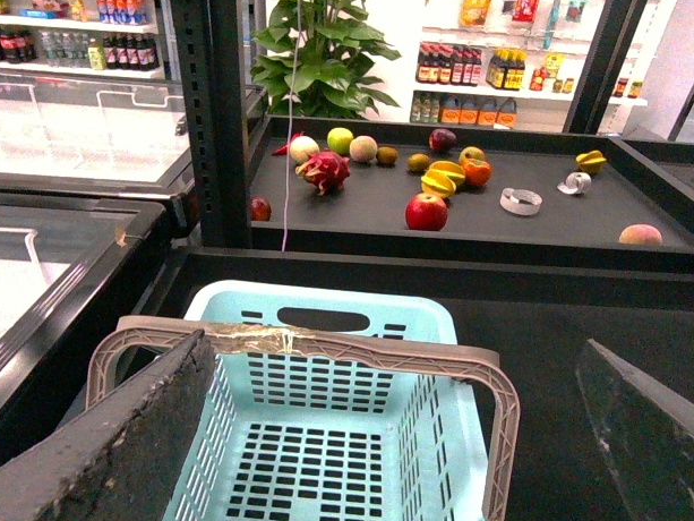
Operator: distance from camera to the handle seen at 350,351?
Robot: 28.8 cm
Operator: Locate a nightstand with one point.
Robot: Nightstand not visible
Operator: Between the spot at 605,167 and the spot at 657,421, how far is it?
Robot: 164.8 cm
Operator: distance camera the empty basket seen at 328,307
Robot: 53.3 cm
